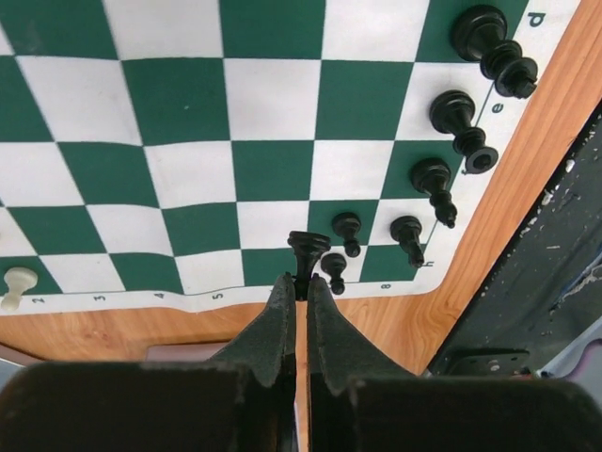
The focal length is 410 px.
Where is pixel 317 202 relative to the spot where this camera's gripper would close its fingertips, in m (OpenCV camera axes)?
(0.008, -0.031, 0.063)

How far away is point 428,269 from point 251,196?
0.426 feet

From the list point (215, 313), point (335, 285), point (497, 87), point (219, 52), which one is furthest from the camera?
point (215, 313)

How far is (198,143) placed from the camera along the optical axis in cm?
17.9

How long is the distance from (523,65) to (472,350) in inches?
12.20

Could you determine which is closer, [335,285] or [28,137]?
[28,137]

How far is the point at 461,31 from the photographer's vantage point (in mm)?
148

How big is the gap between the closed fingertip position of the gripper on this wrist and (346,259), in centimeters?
10.3

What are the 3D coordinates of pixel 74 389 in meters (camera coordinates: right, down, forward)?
(-0.018, 0.013, 0.032)

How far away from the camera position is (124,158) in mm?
181

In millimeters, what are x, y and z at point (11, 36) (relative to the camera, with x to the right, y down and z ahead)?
(-100, -66, 141)

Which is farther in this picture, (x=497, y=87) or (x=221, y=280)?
(x=221, y=280)

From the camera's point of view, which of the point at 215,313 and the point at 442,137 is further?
the point at 215,313

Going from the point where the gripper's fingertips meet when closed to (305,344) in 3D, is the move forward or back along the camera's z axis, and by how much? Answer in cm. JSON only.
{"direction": "back", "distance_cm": 6.6}

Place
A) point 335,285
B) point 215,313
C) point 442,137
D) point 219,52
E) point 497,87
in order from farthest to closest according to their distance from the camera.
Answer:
point 215,313 > point 335,285 > point 442,137 > point 219,52 > point 497,87

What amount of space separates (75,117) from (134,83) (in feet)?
0.10

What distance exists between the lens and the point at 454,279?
0.28 m

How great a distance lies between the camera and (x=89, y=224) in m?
0.21

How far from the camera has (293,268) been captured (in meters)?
0.25

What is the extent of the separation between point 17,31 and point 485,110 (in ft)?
0.60

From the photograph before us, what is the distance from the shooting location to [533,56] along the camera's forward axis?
0.531ft

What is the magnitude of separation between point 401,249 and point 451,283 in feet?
0.21

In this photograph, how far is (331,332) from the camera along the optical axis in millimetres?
89

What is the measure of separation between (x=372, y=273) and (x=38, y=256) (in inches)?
7.68

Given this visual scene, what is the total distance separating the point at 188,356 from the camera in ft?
0.99

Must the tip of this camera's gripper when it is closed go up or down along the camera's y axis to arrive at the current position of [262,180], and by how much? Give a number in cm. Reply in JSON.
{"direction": "up", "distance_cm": 4.1}

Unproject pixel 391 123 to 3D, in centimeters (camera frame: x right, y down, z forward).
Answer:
(4.0, -4.5, 18.0)
